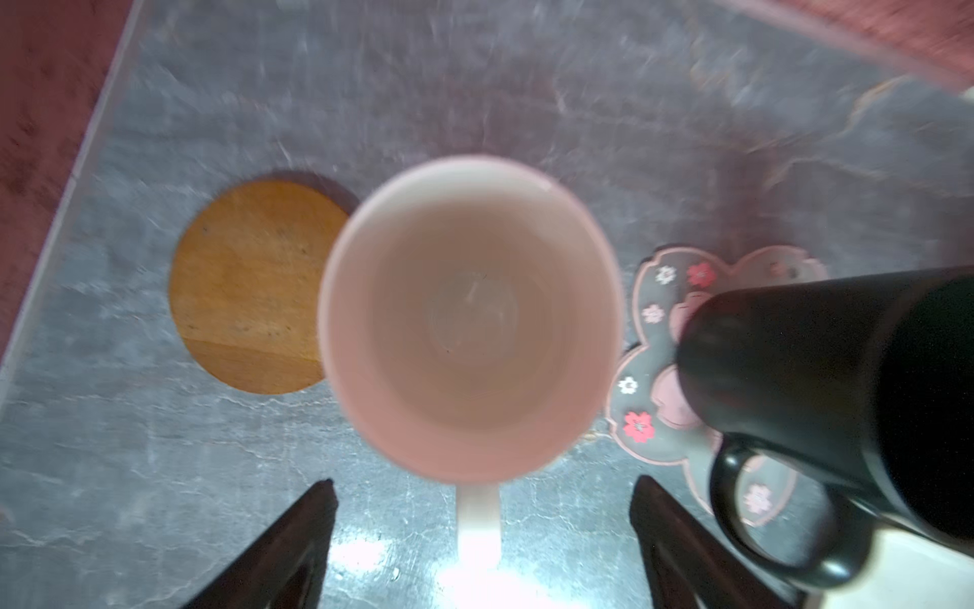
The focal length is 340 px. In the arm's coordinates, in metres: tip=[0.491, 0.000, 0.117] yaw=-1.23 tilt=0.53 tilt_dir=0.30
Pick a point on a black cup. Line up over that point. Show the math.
Black cup: pixel (843, 395)
Where the gripper would land: (479, 485)
Offset right in the image ≈ 0.115 m
Offset up in the image ≈ 0.023 m
Image right, in the arm's axes = (cos(yaw), sin(yaw)) = (cos(-1.23), sin(-1.23)) = (0.334, -0.942)
Image up, in the arm's axes = (-sin(yaw), cos(yaw)) = (0.942, 0.334)
Move = offset right × image right + offset up × image up = 0.115 × (0.334, -0.942) + 0.023 × (0.942, 0.334) = (0.060, -0.101) m
Goal = tip + move = (0.491, 0.000) + (0.060, -0.101) = (0.551, -0.101) m
Length of the move = √(0.060² + (-0.101)²) = 0.117 m
Lined up to begin with (within 0.02 m)? 0.117 ≥ 0.02, so no
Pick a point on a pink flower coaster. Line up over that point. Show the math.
Pink flower coaster: pixel (663, 338)
Where the gripper would land: (479, 485)
Offset right in the image ≈ 0.111 m
Offset up in the image ≈ 0.037 m
Image right, in the arm's axes = (cos(yaw), sin(yaw)) = (cos(-1.23), sin(-1.23)) = (0.334, -0.942)
Image up, in the arm's axes = (-sin(yaw), cos(yaw)) = (0.942, 0.334)
Move = offset right × image right + offset up × image up = 0.111 × (0.334, -0.942) + 0.037 × (0.942, 0.334) = (0.072, -0.092) m
Goal = tip + move = (0.491, 0.000) + (0.072, -0.092) = (0.563, -0.092) m
Length of the move = √(0.072² + (-0.092)²) = 0.117 m
Lined up to begin with (within 0.02 m)? 0.117 ≥ 0.02, so no
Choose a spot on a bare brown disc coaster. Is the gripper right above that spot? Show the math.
Bare brown disc coaster: pixel (247, 287)
Where the gripper would land: (479, 485)
Offset right in the image ≈ -0.124 m
Offset up in the image ≈ 0.064 m
Image right, in the arm's axes = (cos(yaw), sin(yaw)) = (cos(-1.23), sin(-1.23)) = (0.334, -0.942)
Image up, in the arm's axes = (-sin(yaw), cos(yaw)) = (0.942, 0.334)
Move = offset right × image right + offset up × image up = -0.124 × (0.334, -0.942) + 0.064 × (0.942, 0.334) = (0.019, 0.138) m
Goal = tip + move = (0.491, 0.000) + (0.019, 0.138) = (0.510, 0.138) m
Length of the move = √(0.019² + 0.138²) = 0.139 m
Lined up (within 0.02 m)? 0.139 ≥ 0.02, so no
